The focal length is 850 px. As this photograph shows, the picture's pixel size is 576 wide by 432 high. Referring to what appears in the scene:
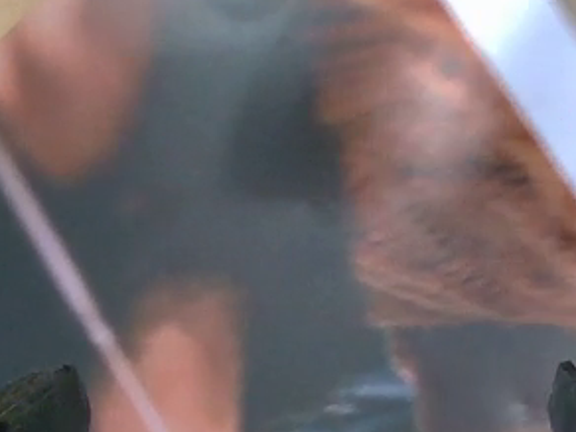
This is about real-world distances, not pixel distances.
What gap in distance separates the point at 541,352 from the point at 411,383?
32mm

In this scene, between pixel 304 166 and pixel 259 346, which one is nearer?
pixel 304 166

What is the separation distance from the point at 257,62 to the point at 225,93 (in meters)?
0.010

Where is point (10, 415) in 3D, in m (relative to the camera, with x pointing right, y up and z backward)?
(-0.038, -0.027, -0.119)

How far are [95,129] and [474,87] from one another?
3.43 inches

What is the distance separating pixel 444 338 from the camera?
7.33 inches

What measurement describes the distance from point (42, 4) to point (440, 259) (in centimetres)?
10.2

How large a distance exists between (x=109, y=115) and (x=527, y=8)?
0.094 m

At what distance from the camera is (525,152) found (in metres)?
0.163

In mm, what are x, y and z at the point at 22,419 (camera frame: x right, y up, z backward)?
(-37, -29, -123)

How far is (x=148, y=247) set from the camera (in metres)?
0.206

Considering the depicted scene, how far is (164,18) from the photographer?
7.10 inches

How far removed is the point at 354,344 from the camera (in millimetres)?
196

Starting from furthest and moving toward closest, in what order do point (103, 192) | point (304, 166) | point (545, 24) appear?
point (103, 192) > point (304, 166) > point (545, 24)

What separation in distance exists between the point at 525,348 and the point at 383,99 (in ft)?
0.204

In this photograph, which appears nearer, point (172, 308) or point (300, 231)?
point (300, 231)

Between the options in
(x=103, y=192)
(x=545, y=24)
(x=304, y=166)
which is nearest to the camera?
(x=545, y=24)

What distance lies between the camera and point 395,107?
0.556 ft

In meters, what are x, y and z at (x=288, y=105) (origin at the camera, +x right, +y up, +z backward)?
(0.001, 0.023, -0.177)

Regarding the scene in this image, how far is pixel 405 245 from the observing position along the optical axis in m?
0.181

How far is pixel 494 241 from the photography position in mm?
173

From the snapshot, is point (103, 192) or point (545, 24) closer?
point (545, 24)

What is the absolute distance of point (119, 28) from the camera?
0.609 ft
